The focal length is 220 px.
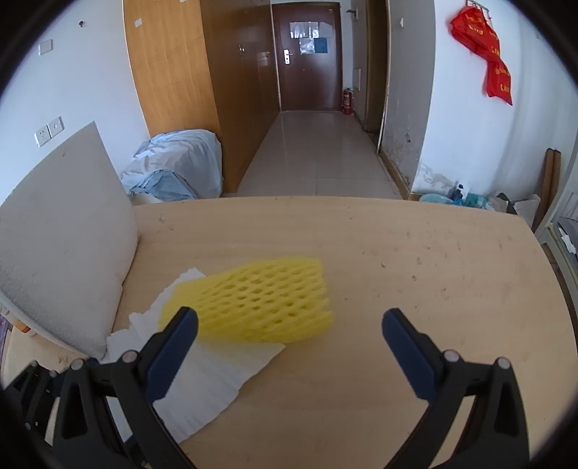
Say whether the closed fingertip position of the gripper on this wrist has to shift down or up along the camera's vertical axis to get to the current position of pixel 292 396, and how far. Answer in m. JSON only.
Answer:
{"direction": "down", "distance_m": 0.063}

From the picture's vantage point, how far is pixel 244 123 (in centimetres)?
164.2

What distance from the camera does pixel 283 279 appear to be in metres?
0.134

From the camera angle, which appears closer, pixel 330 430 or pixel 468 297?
pixel 330 430

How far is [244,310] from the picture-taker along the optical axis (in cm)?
12.6

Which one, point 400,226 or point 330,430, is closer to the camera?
point 330,430

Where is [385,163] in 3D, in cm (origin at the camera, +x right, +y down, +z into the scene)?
(84.9, -72.1, 173.6)

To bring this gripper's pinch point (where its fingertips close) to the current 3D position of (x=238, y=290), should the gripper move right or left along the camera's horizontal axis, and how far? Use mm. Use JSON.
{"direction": "left", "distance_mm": 33}

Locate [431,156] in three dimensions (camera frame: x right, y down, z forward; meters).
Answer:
(0.872, -0.549, 1.080)

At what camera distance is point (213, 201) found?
10.62 inches

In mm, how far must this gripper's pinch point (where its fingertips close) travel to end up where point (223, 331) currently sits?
47

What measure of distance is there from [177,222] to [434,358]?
27.6cm

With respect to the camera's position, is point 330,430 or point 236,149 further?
point 236,149

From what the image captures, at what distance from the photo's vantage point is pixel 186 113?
113.1 cm

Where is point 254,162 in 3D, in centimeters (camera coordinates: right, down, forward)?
(-31.9, -75.2, 190.4)

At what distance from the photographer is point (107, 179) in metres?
0.161

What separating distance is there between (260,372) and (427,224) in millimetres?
225

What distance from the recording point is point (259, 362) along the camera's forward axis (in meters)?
0.137

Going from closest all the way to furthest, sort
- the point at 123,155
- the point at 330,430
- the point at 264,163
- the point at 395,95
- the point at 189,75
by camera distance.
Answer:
1. the point at 330,430
2. the point at 189,75
3. the point at 123,155
4. the point at 395,95
5. the point at 264,163

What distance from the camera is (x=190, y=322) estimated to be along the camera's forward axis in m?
0.097

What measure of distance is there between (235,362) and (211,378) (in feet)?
0.072

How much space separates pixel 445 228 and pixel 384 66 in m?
2.550

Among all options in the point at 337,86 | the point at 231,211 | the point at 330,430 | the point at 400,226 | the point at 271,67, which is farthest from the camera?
the point at 337,86

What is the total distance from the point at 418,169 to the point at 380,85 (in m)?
1.492

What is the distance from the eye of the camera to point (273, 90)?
8.368ft

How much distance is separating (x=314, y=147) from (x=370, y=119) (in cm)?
89.5

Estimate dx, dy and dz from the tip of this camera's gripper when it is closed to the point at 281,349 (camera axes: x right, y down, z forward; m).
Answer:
(-0.007, 0.037, 0.015)
